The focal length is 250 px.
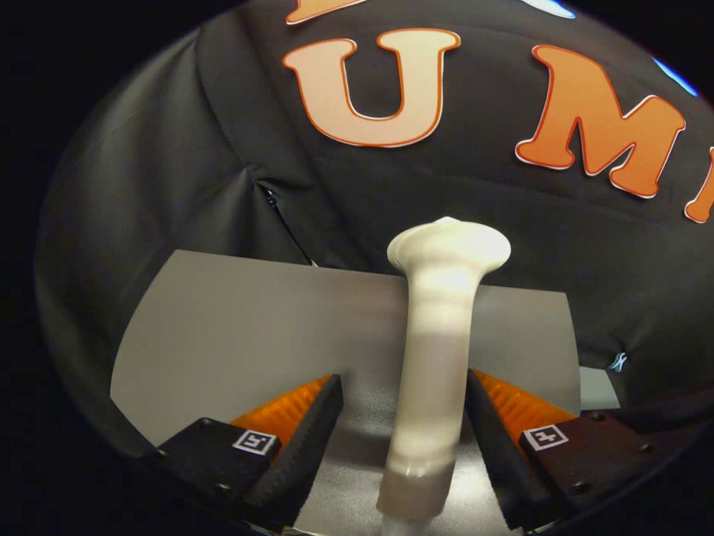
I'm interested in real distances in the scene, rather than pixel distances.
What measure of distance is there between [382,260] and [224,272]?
542 mm

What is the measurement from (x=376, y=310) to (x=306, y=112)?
0.477 m

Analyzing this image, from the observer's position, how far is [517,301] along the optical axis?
19.6 cm

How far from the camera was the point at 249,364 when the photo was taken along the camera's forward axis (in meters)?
0.198

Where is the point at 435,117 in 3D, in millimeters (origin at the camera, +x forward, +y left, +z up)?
(355, -121, 303)

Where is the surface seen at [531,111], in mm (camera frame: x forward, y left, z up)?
(262, -262, 302)

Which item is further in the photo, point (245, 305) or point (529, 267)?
point (529, 267)

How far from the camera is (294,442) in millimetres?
76

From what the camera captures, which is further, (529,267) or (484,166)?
(529,267)

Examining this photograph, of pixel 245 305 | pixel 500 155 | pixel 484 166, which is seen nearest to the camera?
pixel 245 305

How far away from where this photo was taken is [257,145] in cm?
54.4

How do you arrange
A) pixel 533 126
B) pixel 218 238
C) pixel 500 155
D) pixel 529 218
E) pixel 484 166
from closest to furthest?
1. pixel 533 126
2. pixel 500 155
3. pixel 484 166
4. pixel 529 218
5. pixel 218 238

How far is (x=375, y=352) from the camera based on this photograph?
18.8 centimetres

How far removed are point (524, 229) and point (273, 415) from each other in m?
0.577

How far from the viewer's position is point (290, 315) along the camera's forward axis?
0.748ft

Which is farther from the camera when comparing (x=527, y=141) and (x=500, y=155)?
(x=500, y=155)

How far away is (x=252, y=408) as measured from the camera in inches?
6.74

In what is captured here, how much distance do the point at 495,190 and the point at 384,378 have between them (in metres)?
0.452

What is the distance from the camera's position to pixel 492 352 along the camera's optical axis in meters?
0.170

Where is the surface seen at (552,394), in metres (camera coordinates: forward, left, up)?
(0.130, -0.148, -0.114)

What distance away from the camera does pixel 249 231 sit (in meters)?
0.712

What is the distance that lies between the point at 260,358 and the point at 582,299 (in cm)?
79.7

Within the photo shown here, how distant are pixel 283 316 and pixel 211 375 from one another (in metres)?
0.103
